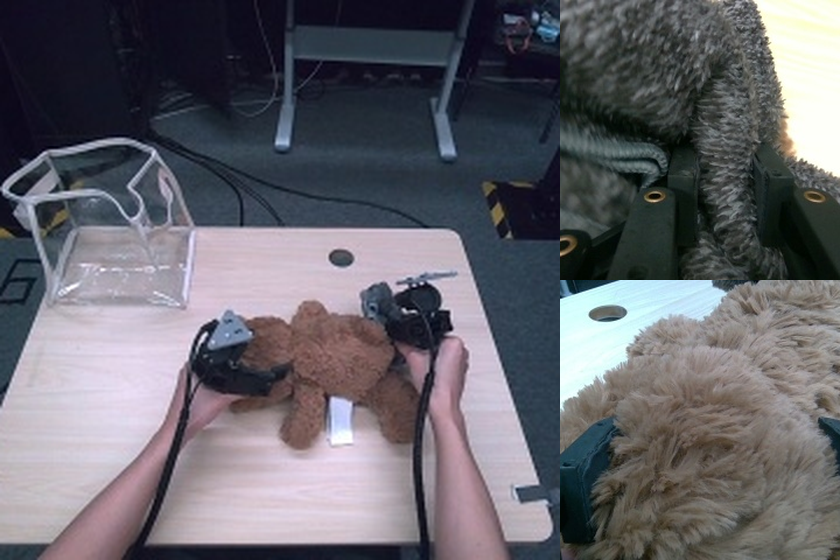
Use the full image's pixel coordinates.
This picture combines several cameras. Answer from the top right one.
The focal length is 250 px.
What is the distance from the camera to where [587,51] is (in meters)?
0.068

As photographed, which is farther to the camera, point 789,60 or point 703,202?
point 789,60

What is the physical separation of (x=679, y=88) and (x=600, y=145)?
3.2cm

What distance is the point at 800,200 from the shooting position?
7.0 cm

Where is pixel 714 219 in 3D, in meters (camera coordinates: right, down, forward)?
(0.005, 0.027, 0.086)

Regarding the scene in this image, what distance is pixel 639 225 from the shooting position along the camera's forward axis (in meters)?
0.060

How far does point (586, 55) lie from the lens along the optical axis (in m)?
0.068

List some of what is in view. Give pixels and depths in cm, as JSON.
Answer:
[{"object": "ribbed grey hem", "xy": [567, 145], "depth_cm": 8.0}]

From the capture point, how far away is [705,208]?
8.8cm

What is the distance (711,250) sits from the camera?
0.279 ft

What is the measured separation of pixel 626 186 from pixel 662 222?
0.111 feet

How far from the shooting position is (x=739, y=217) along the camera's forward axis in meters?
0.084

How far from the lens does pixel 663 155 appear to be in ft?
0.299

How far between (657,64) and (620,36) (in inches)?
0.53

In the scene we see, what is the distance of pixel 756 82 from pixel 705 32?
40 millimetres

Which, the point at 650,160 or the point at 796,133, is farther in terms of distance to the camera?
the point at 796,133

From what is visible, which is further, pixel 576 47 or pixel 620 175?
pixel 620 175

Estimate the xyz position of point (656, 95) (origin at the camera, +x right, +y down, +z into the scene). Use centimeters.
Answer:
(-1.4, -1.4, 8.1)
